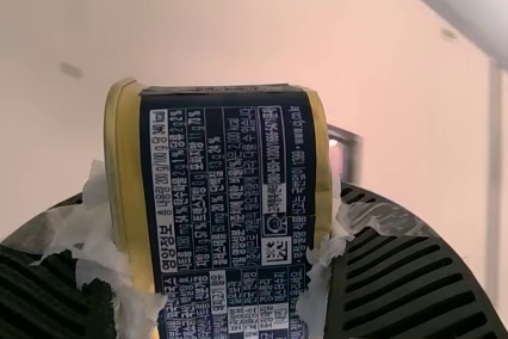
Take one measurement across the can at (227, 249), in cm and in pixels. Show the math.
True size ≈ 4.4 cm
Opposite edges: (129, 261), (325, 238)
Apparent size = √((325 - 129)² + (261 - 238)²) = 197 px
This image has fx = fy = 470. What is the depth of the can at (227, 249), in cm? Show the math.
Depth = focal length × true size / apparent size = 470 × 4.4 / 197 = 10.5 cm
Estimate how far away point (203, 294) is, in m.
0.11
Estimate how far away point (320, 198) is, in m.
0.10
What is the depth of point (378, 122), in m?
0.52
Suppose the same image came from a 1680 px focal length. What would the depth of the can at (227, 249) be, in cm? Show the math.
Depth = focal length × true size / apparent size = 1680 × 4.4 / 197 = 37.5 cm
